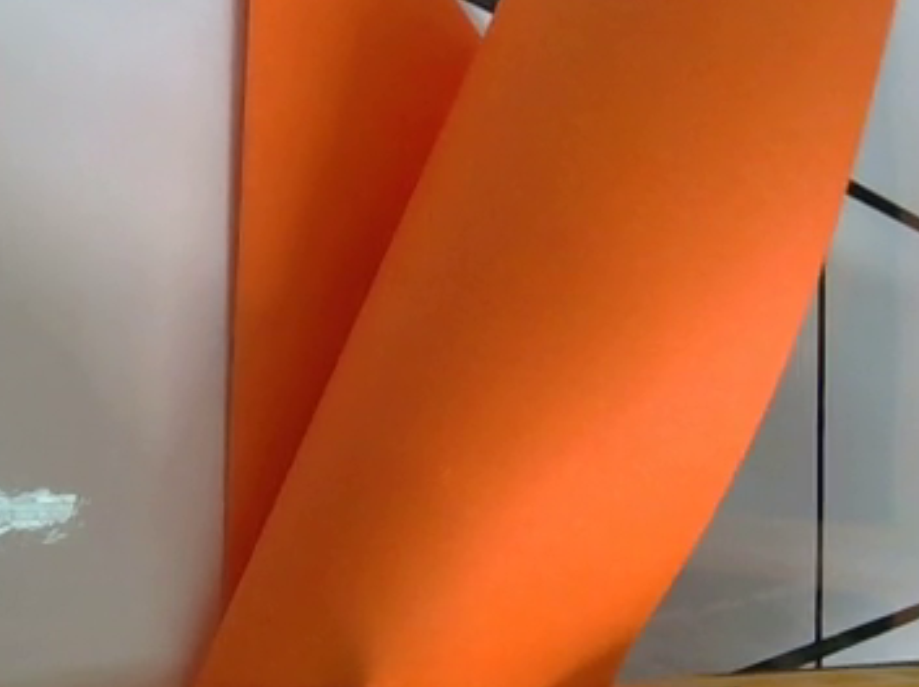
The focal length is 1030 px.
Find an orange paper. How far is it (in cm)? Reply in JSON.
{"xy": [508, 350], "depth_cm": 9.0}
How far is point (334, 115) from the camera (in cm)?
11.0
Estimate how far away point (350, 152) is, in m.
0.111
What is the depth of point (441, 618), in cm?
9.2
